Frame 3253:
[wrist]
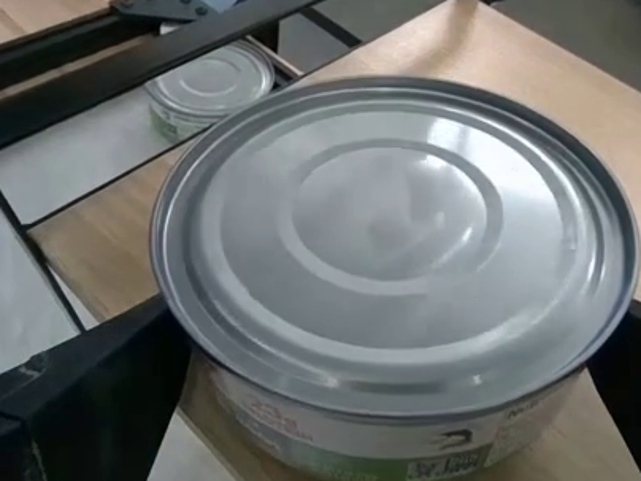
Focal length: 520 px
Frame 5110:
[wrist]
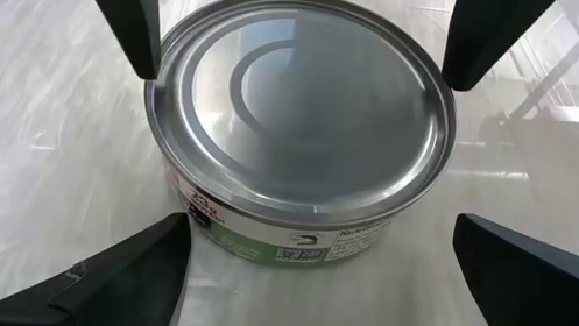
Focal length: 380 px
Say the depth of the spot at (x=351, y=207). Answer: Somewhere near 3.4 in.
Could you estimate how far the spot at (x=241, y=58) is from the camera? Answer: Depth: 4.2 in.
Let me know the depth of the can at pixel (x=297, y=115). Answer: About 3.9 in.
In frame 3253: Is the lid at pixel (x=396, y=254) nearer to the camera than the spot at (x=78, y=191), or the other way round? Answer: The lid at pixel (x=396, y=254).
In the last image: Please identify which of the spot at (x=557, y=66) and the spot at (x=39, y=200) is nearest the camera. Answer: That would be the spot at (x=39, y=200).
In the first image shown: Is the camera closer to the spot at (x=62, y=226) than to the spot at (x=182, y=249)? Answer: nope
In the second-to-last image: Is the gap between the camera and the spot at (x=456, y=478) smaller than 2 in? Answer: nope
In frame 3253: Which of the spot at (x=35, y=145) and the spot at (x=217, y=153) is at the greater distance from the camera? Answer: the spot at (x=35, y=145)
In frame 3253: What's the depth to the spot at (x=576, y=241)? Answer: 3.7 in.
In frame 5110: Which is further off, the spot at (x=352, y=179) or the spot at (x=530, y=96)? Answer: I think the spot at (x=530, y=96).
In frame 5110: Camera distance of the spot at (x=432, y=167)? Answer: Estimated at 3.7 in.
